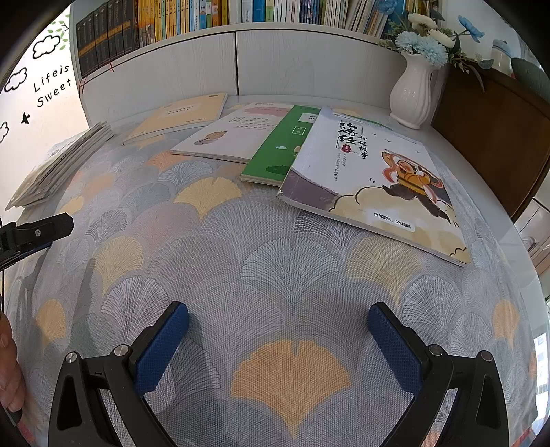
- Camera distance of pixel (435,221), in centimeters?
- about 14.3 cm
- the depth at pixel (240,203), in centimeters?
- about 15.7 cm
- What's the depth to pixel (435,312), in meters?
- about 0.104 m
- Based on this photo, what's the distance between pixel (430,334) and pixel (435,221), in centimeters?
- about 9.7 cm
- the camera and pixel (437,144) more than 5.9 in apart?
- yes
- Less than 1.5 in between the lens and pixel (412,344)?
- no
